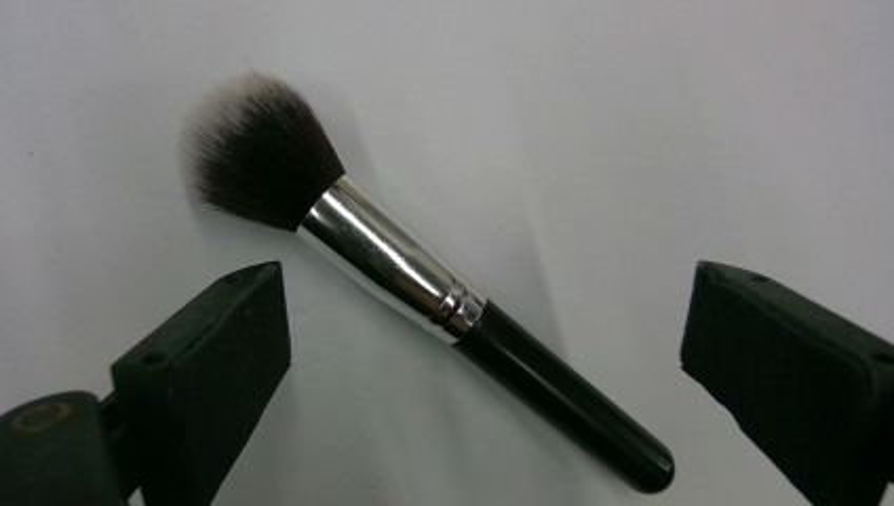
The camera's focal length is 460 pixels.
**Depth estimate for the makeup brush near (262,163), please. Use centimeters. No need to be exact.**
~11 cm.

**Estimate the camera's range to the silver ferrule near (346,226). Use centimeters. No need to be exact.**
~12 cm.

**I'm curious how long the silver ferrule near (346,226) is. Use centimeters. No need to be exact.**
~5 cm.

